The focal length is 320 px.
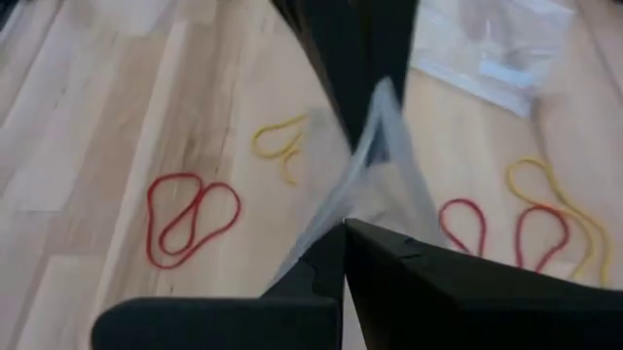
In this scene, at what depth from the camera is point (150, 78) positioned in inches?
12.09

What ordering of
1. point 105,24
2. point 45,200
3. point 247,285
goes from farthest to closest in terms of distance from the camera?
1. point 105,24
2. point 45,200
3. point 247,285

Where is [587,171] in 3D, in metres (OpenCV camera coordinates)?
(0.229, -0.005, 0.260)

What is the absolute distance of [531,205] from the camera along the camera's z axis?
0.817ft

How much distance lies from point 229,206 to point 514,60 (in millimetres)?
304

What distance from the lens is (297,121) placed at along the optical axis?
0.285 meters

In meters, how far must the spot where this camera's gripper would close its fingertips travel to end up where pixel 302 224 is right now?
0.140

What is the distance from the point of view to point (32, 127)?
28.6 cm

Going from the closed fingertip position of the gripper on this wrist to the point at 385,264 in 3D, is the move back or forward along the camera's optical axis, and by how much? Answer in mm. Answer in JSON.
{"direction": "back", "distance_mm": 40}

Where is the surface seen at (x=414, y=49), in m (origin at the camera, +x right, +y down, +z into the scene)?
(0.102, -0.129, 0.315)

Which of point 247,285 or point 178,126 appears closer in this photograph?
point 247,285

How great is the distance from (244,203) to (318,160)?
0.071 metres

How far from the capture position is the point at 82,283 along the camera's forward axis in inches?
9.09

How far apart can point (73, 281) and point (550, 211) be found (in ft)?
1.213

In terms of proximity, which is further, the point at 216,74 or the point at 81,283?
the point at 216,74

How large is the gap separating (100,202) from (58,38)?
0.682 ft

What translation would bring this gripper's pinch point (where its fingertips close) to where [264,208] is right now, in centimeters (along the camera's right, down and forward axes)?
(-4.9, 0.7, 14.3)

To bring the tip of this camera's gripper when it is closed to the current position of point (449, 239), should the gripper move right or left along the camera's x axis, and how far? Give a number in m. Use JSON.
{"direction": "right", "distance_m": 0.094}

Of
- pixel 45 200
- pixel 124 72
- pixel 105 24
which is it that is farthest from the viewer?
pixel 105 24

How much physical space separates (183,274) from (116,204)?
8.5 cm

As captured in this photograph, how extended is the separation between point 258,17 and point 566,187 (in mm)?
333

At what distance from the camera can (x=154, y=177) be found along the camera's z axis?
26.4 cm

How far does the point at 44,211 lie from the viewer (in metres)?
0.254

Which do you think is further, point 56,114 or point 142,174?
point 56,114

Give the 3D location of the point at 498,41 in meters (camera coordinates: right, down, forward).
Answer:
(0.189, -0.138, 0.317)

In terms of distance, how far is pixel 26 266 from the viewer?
0.236 meters

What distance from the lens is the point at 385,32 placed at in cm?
6.8
